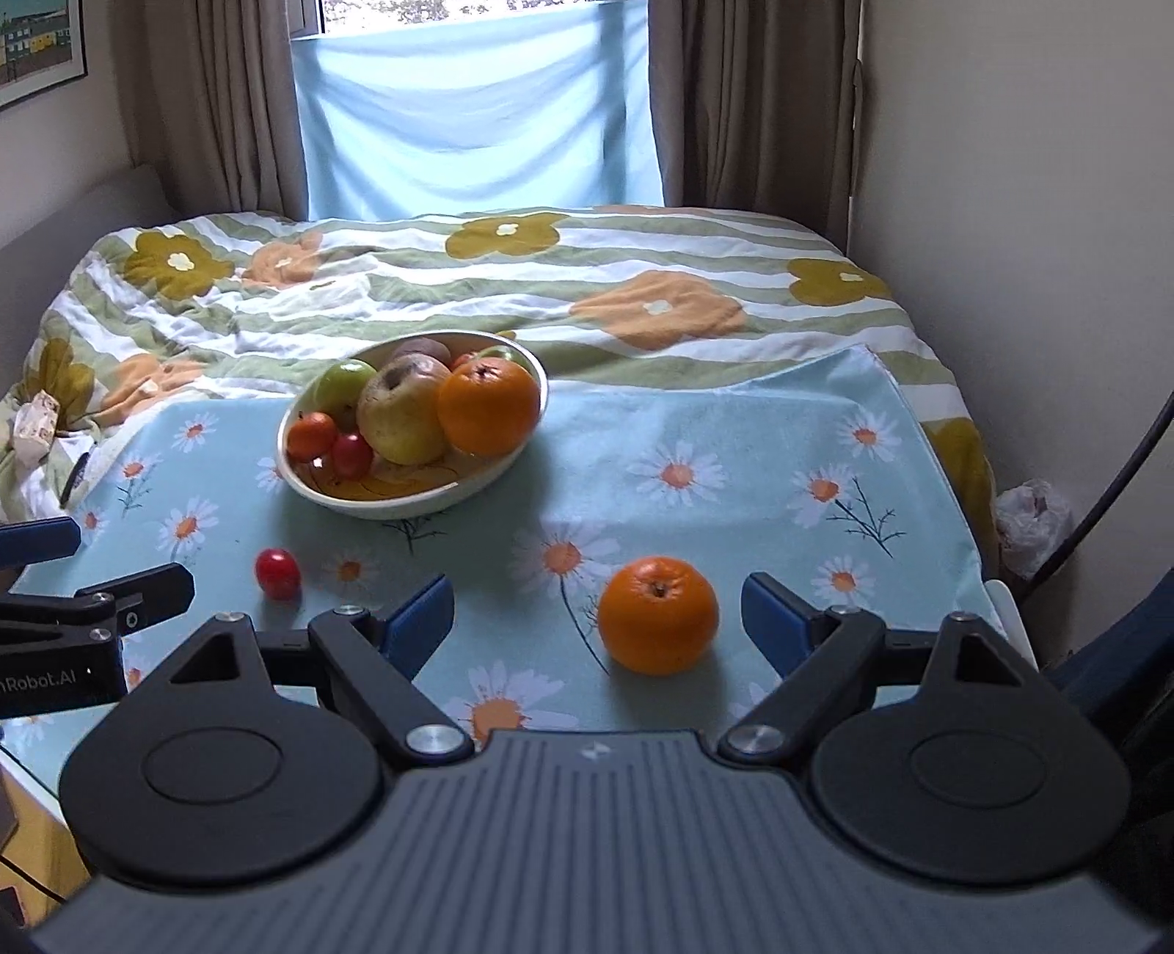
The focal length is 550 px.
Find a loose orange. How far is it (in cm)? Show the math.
Position in the image: (657, 615)
Edges: (596, 616), (718, 616)
Apparent size = 718 − 596 = 122 px
Physical size ≈ 5.6 cm
Distance from the camera = focal length × physical size / apparent size = 550 × 5.6 / 122 = 25.2 cm
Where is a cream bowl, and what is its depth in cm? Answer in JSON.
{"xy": [412, 507], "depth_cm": 30.2}
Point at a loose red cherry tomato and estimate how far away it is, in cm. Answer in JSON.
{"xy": [277, 573], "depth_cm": 27.2}
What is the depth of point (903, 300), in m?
1.083
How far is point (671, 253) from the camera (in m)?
1.057
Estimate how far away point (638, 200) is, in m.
1.558
